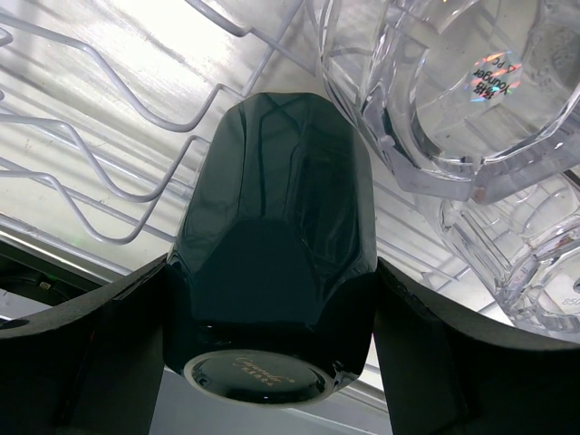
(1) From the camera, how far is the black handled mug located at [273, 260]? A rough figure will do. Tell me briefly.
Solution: Estimated at 4 inches.
